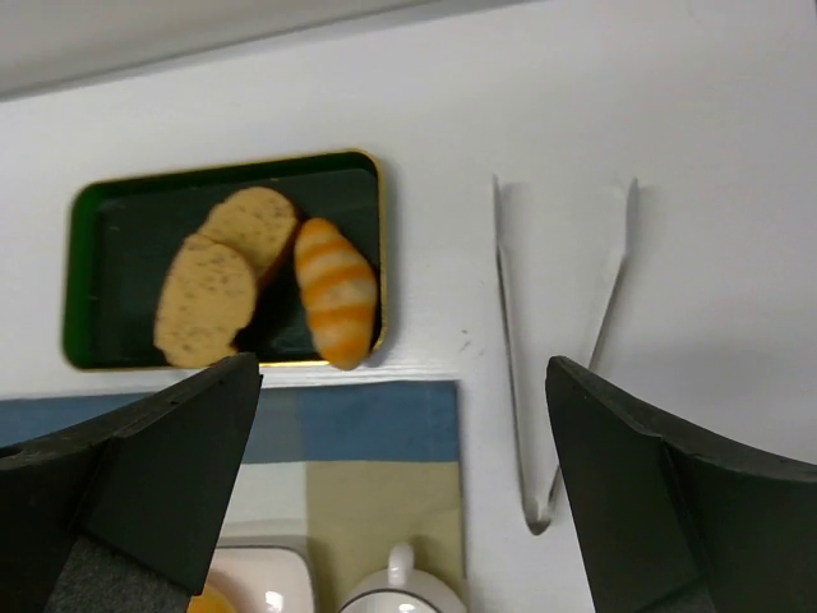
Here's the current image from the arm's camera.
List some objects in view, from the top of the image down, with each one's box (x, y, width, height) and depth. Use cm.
- green tray: [63, 151, 323, 218], 48.2 cm
- metal tongs: [493, 176, 147, 359], 38.3 cm
- bread slice: [199, 186, 100, 100], 43.2 cm
- striped bread roll: [295, 218, 83, 152], 39.0 cm
- bread slice: [154, 234, 104, 134], 40.8 cm
- white plate: [207, 547, 108, 66], 40.3 cm

